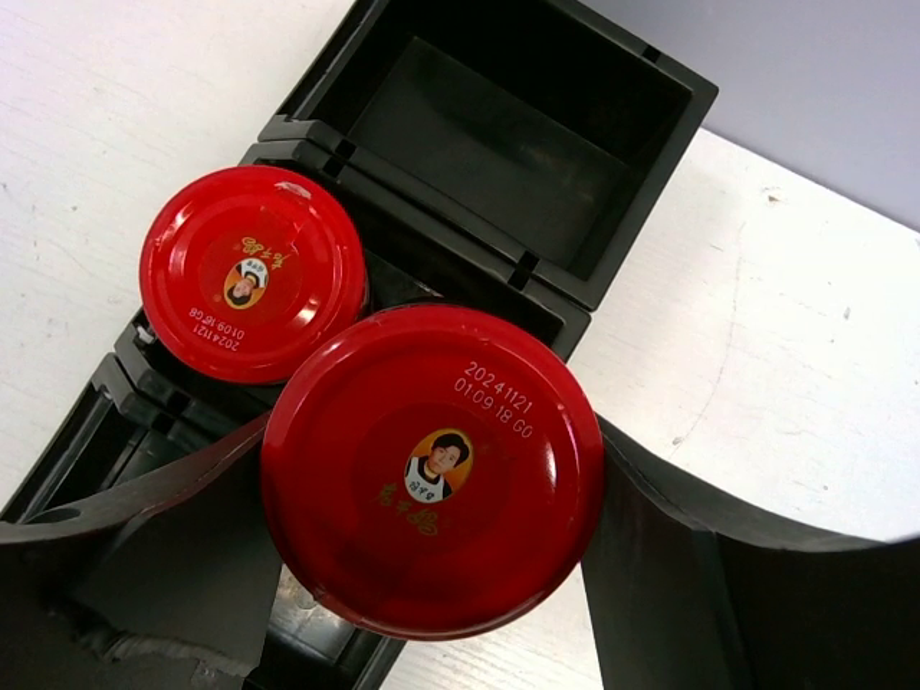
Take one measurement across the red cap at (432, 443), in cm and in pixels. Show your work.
Physical span ≈ 6.7 cm
Edges: (432, 306), (432, 638)
Span in pixels = 638 - 306 = 332 px
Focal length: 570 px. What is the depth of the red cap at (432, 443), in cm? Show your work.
Depth = focal length × physical span / span in pixels = 570 × 6.7 / 332 = 11.5 cm
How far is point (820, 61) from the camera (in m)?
0.27
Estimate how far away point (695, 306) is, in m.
0.32
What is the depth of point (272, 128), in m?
0.27
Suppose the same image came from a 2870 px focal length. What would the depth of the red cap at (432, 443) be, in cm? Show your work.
Depth = focal length × physical span / span in pixels = 2870 × 6.7 / 332 = 57.9 cm
